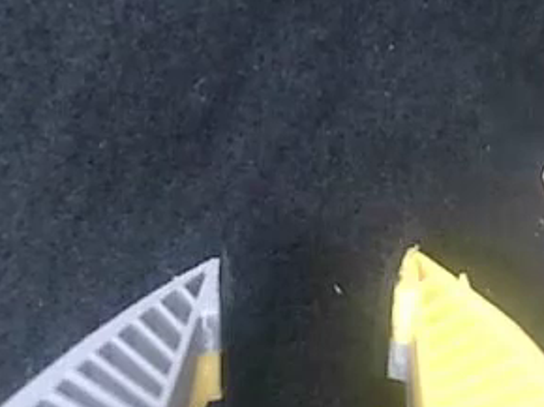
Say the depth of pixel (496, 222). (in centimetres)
14.1
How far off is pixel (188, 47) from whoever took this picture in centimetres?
13.8
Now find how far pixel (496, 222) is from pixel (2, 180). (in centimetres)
8.0
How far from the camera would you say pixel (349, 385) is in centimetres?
14.1
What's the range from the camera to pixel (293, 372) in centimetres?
14.0
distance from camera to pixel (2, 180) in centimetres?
13.8
